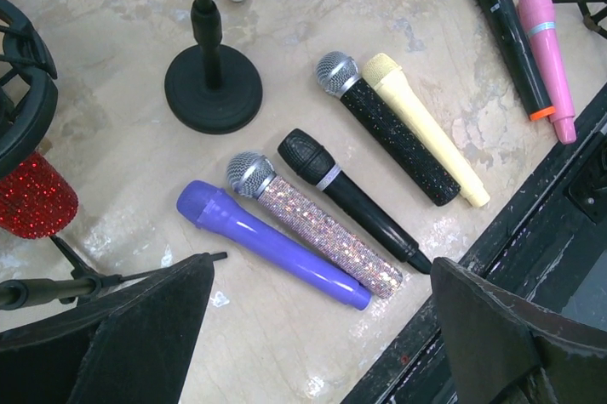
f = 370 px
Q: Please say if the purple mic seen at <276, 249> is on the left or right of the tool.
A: Left.
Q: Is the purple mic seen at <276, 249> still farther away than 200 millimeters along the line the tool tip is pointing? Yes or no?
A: No.
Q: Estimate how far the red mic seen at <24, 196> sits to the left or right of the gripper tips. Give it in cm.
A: 14.9 centimeters left.
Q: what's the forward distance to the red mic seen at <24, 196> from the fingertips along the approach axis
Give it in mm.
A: About 41 millimeters.
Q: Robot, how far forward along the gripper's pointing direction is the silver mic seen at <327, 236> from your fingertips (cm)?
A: About 16.0 centimeters.
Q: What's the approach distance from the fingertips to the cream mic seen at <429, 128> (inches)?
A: About 11.6 inches.
